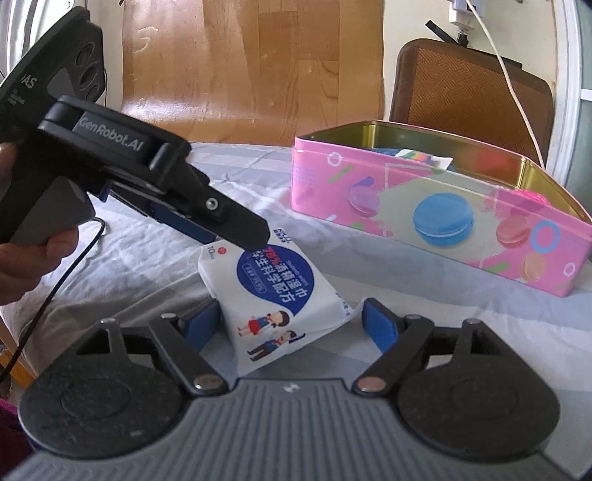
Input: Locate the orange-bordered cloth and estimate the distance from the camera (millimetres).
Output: This image doesn't seem to have an orange-bordered cloth in it.
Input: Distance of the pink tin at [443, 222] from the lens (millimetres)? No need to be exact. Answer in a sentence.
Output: It's roughly 188 millimeters from the lens.
